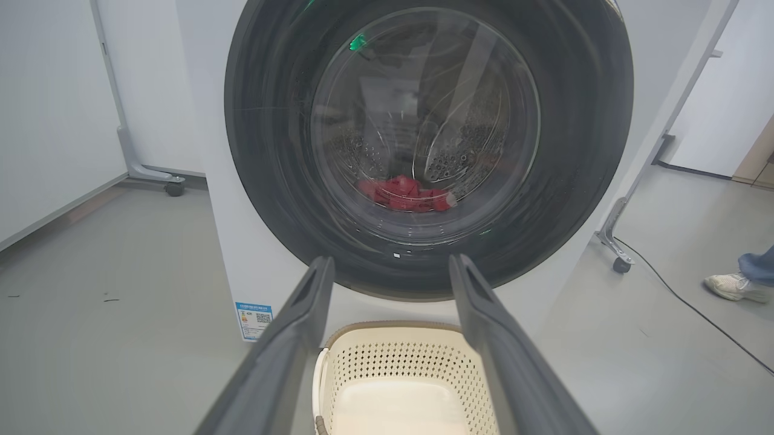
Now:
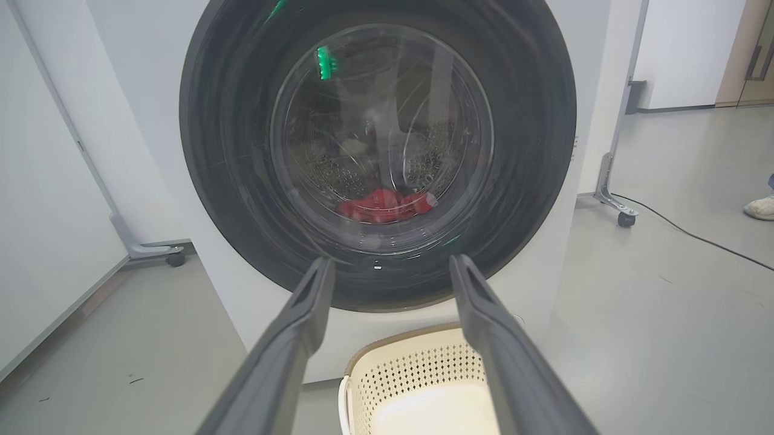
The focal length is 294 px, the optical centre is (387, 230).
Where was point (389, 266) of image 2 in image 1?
[393, 254]
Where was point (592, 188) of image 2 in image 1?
[598, 228]
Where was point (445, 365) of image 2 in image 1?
[420, 360]
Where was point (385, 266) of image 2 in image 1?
[389, 253]
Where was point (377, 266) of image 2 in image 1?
[382, 251]
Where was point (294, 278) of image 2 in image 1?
[300, 244]
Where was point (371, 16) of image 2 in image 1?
out of view
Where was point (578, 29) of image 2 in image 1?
[650, 72]
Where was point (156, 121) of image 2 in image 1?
[201, 45]
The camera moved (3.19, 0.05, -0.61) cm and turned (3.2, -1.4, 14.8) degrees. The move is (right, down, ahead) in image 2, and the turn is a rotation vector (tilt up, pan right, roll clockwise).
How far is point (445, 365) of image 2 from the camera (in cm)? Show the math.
Same point in image 1: (420, 360)
Lens distortion: small
Without the rotation = (420, 360) rotated by (-3.2, 1.4, -14.8) degrees = (463, 366)
Disparity in x = 463 - 445 = 18 px
Pixels from centre = 463 - 387 = 76 px
Depth = (focal length * move right - pixels from centre * move ahead) / disparity = (294 * 3.19 - 76 * (-0.61)) / 18 = (937.86 - (-46.36)) / 18 = 984.22 / 18 = 54.7 cm
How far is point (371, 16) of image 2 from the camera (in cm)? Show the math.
Same point in image 1: out of view, so can't triangulate
Estimated depth ≈ 32.2 cm
